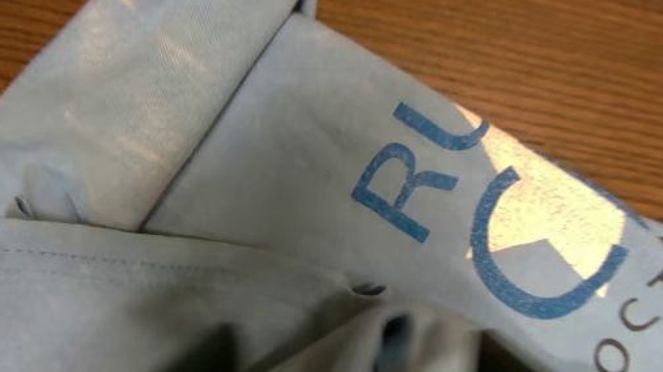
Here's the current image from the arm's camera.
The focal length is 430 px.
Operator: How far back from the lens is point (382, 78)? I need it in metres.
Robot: Approx. 0.159 m.
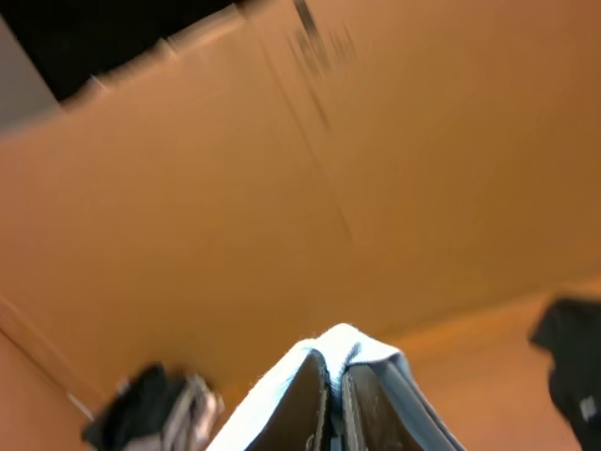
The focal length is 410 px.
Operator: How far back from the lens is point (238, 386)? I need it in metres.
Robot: Approx. 1.090 m.
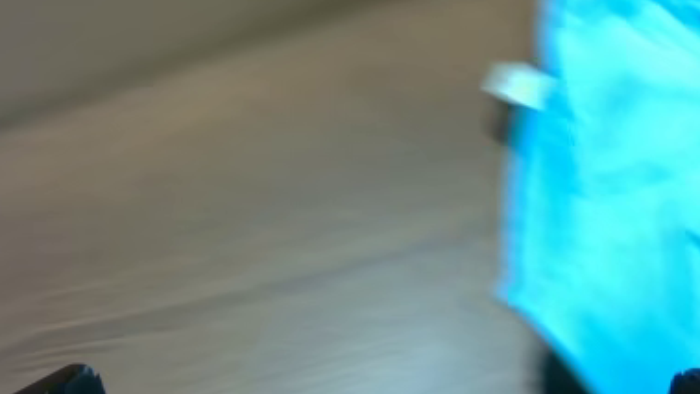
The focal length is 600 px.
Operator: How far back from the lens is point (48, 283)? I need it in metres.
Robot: Approx. 0.360 m.
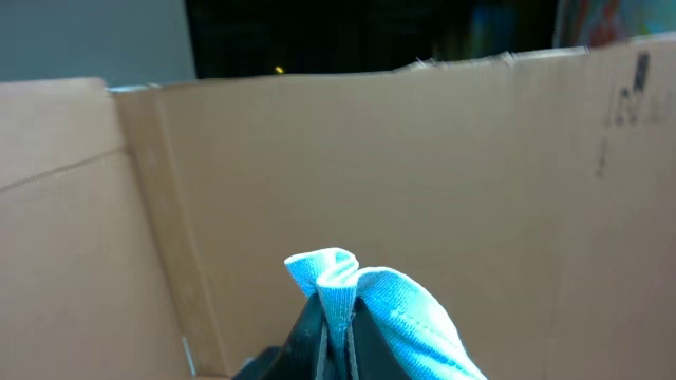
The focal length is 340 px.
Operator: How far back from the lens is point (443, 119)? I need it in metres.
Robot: Approx. 0.650 m.
